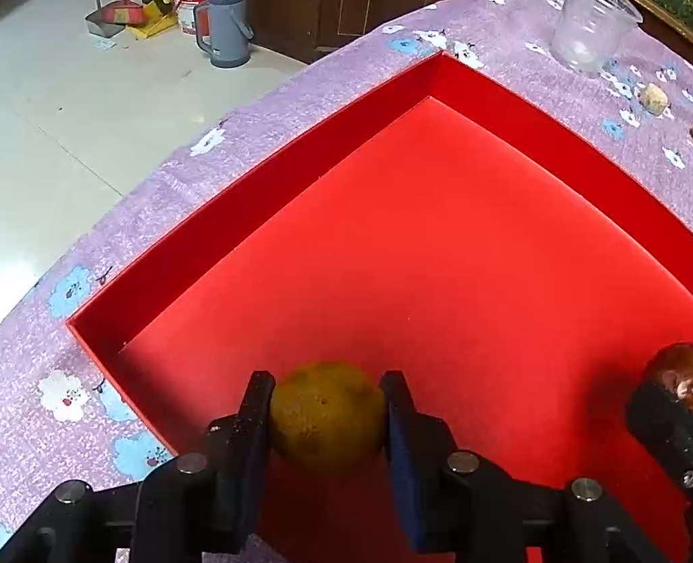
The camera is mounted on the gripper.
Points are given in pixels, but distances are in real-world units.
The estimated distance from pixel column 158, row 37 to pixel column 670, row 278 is 204.6cm.
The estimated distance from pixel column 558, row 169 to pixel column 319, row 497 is 21.0cm.
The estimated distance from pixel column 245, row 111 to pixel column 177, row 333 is 13.1cm.
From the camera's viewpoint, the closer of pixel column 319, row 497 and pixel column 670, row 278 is pixel column 319, row 497.
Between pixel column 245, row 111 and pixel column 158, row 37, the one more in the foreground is pixel column 245, row 111.
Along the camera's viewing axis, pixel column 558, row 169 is 21.3cm out.
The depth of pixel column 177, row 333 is 14.5cm.
